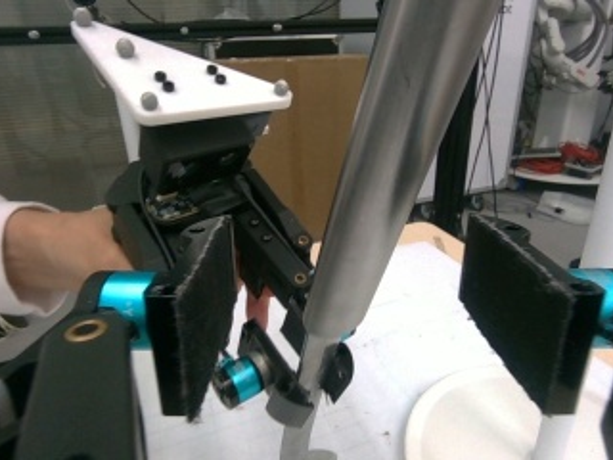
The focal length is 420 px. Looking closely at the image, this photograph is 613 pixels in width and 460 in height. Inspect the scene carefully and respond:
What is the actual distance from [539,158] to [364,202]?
3.04m

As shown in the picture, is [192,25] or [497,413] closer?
[497,413]

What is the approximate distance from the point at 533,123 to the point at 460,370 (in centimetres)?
295.6

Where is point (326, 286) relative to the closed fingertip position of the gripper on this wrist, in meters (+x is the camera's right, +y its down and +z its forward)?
(-0.003, 0.009, 0.004)

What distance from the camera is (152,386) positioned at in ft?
1.38

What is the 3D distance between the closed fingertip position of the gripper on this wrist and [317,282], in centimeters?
1.2

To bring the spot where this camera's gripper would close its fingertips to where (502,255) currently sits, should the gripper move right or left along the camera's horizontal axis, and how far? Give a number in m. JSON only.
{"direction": "right", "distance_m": 0.031}

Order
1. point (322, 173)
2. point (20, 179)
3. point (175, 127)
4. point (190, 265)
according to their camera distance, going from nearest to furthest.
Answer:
point (190, 265) → point (175, 127) → point (20, 179) → point (322, 173)

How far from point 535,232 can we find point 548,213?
28.3 centimetres

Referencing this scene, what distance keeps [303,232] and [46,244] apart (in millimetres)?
152

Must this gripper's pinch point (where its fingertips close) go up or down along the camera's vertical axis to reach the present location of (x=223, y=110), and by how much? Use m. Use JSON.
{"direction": "up", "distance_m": 0.051}

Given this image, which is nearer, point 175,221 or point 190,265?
point 190,265

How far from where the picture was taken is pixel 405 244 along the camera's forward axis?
68.2 centimetres

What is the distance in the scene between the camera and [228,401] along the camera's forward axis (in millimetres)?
150

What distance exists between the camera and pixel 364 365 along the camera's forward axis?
0.43m

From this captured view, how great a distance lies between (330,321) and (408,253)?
1.817 feet

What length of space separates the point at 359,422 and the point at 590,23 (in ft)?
10.04

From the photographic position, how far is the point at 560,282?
69mm

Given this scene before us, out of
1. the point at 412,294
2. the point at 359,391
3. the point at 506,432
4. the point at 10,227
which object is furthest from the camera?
the point at 412,294

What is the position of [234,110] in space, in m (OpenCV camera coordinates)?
(-0.027, -0.046, 0.159)

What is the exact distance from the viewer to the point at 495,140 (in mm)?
2447

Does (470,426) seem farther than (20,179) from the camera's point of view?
No

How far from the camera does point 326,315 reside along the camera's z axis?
0.395 ft

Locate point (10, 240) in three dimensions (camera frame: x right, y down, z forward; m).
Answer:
(-0.178, 0.006, 0.249)

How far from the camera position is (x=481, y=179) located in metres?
2.45

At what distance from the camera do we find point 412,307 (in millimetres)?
523

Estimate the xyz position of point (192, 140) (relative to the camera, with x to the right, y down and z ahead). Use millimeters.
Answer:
(-45, -35, 164)
